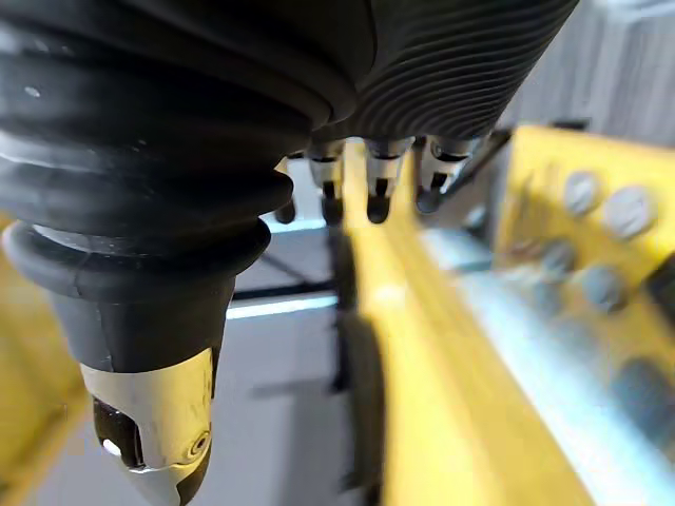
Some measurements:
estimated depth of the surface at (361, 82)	0.069 m
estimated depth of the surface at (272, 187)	0.068 m
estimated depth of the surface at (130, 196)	0.050 m
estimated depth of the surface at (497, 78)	0.080 m
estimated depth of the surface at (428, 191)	0.165 m
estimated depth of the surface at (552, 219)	0.673 m
